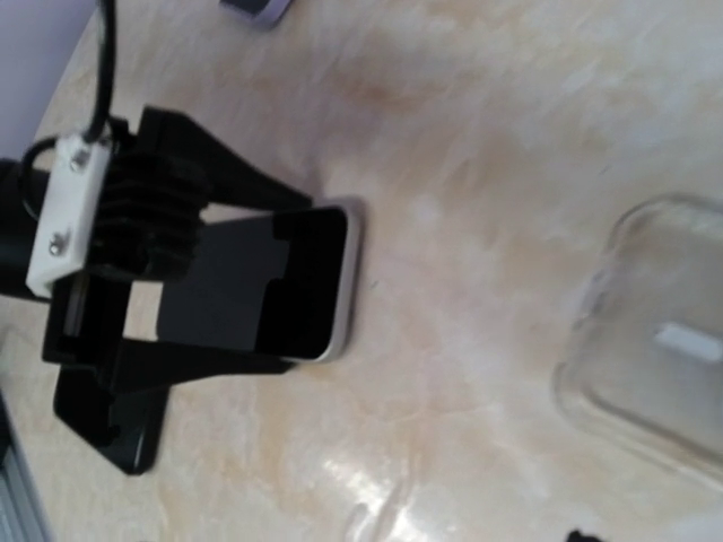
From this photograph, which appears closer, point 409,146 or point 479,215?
point 479,215

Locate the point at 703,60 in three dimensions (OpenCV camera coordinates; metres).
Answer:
(0.120, -0.073, 0.175)

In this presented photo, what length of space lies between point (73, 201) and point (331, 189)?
0.456 ft

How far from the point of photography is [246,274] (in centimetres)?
28.2

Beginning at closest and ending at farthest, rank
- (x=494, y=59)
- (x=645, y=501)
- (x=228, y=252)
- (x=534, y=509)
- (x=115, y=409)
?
(x=645, y=501), (x=534, y=509), (x=494, y=59), (x=228, y=252), (x=115, y=409)

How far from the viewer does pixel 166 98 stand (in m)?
0.41

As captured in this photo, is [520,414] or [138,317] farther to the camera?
[138,317]

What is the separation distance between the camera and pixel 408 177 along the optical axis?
0.805 ft

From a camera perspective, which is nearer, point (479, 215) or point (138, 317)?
point (479, 215)

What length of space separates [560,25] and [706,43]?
0.06 m

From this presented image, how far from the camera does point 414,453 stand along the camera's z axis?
21.2 cm

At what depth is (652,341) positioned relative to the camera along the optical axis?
0.549 feet

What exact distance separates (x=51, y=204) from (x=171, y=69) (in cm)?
28.8

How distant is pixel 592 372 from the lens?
6.98 inches

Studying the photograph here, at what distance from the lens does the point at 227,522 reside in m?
0.27

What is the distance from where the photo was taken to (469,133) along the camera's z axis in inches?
9.08

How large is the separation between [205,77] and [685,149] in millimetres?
312

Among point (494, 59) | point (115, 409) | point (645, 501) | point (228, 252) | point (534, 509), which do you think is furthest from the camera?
point (115, 409)

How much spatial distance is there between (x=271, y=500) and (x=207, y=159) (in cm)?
15.4

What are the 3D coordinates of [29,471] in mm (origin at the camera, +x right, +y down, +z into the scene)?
(-272, 167, 428)

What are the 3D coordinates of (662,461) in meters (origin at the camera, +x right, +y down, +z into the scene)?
(0.092, 0.057, 0.156)

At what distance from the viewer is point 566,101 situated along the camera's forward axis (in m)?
0.21

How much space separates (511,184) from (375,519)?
140 millimetres
